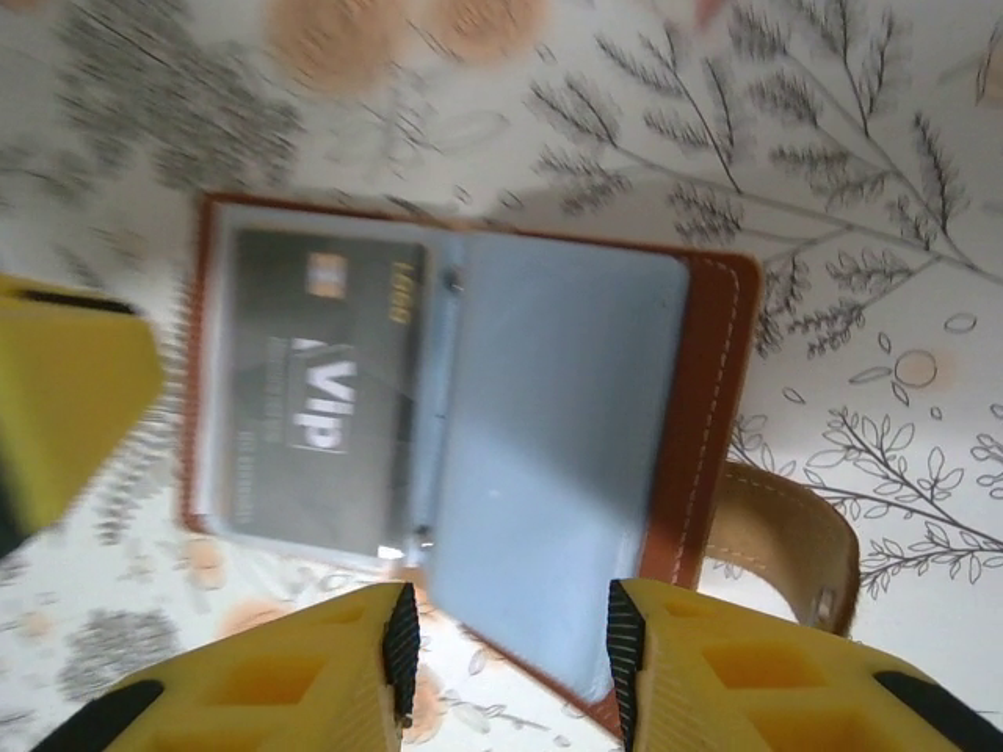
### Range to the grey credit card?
From the look of it, the grey credit card is 6.4in from the camera.

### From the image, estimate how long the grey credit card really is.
A ruler laid along the grey credit card would read about 3.4in.

